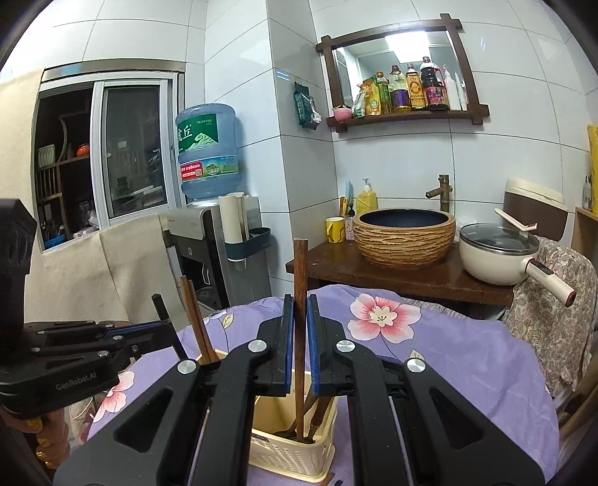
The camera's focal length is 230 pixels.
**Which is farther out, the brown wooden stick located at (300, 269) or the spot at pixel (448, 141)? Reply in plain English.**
It's the spot at pixel (448, 141).

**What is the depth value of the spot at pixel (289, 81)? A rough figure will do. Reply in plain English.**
31 in or so.

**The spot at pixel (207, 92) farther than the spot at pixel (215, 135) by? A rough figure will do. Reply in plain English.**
The spot at pixel (207, 92) is 8 in farther back.

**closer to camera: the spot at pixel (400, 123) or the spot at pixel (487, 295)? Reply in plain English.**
I'd say the spot at pixel (487, 295).

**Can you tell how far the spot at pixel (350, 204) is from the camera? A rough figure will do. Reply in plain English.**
I'd say 43 in.

